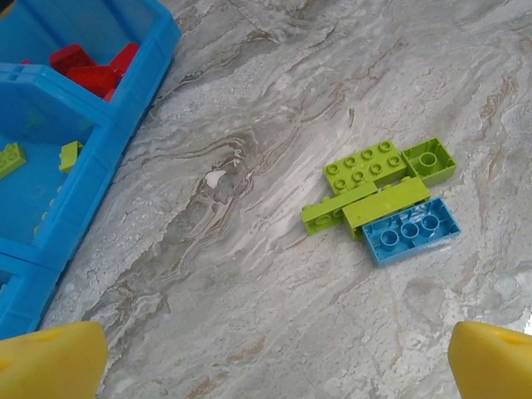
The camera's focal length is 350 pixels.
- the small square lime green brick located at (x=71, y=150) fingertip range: 363 mm
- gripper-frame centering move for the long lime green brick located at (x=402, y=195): 97 mm right / 30 mm down
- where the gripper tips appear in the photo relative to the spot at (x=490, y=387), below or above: above
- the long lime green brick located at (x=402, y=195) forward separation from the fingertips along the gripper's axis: 174 mm
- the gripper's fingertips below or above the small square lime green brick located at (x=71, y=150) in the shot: below
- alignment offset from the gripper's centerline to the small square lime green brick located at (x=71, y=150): 218 mm left / 27 mm down
